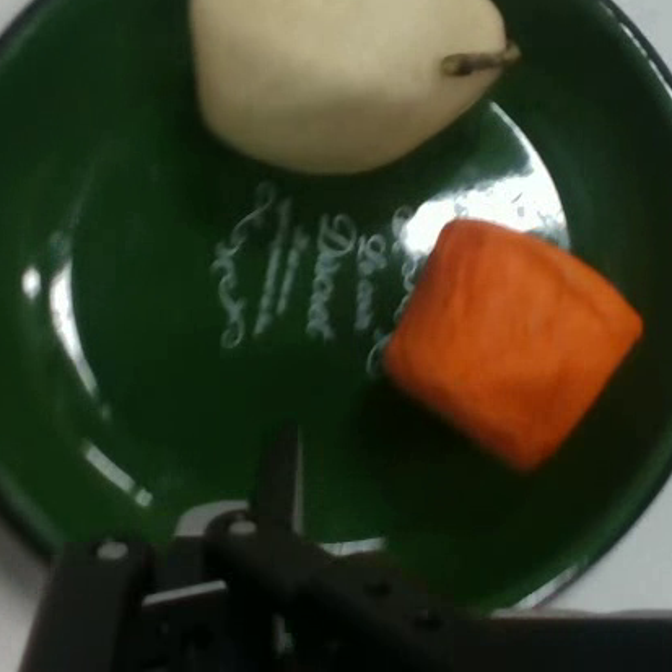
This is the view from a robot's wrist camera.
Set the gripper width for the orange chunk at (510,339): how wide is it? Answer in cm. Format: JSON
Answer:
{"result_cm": 5.5}
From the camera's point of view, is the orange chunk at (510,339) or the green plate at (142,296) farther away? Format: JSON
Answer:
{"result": "green plate"}
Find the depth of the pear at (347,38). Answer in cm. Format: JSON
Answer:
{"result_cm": 26.7}
